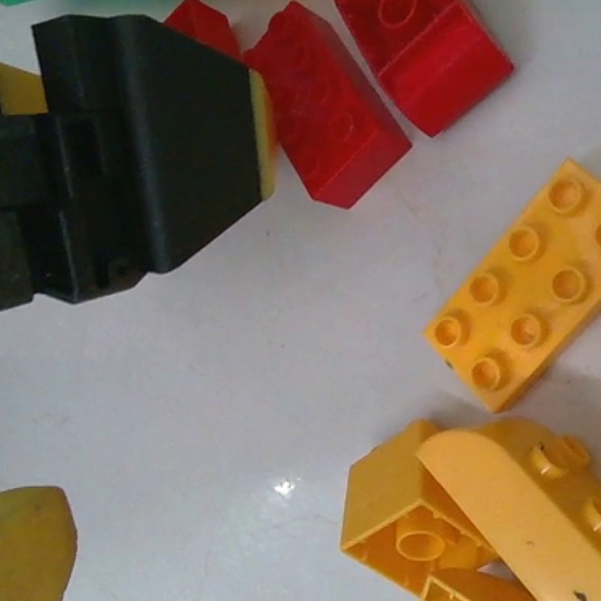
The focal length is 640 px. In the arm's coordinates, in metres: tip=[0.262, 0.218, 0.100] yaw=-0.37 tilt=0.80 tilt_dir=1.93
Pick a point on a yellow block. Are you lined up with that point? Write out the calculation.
Yellow block: at (569, 535)
Going straight down, the gripper lands at: (534, 465)
Error right in the image ≈ 0.008 m
Error up in the image ≈ -0.013 m
Image right, in the arm's axes = (cos(yaw), sin(yaw)) = (cos(-0.37), sin(-0.37)) = (0.932, -0.362)
Image up, in the arm's axes = (-sin(yaw), cos(yaw)) = (0.362, 0.932)
Move = error right · image right + error up · image up = 0.008 · (0.932, -0.362) + (-0.013) · (0.362, 0.932) = (0.003, -0.015) m
New position = tip + move = (0.262, 0.218) + (0.003, -0.015) = (0.265, 0.203) m
Distance to move = √(0.003² + (-0.015)²) = 0.015 m
Lined up (within 0.02 m)? 0.015 < 0.02, so yes
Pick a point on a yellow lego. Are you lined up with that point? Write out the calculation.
Yellow lego: at (577, 244)
Going straight down, the gripper lands at: (534, 465)
Error right in the image ≈ 0.005 m
Error up in the image ≈ 0.053 m
Image right, in the arm's axes = (cos(yaw), sin(yaw)) = (cos(-0.37), sin(-0.37)) = (0.932, -0.362)
Image up, in the arm's axes = (-sin(yaw), cos(yaw)) = (0.362, 0.932)
Move = error right · image right + error up · image up = 0.005 · (0.932, -0.362) + 0.053 · (0.362, 0.932) = (0.024, 0.048) m
New position = tip + move = (0.262, 0.218) + (0.024, 0.048) = (0.286, 0.266) m
Distance to move = √(0.024² + 0.048²) = 0.054 m
Lined up (within 0.02 m)? 0.054 ≥ 0.02, so no
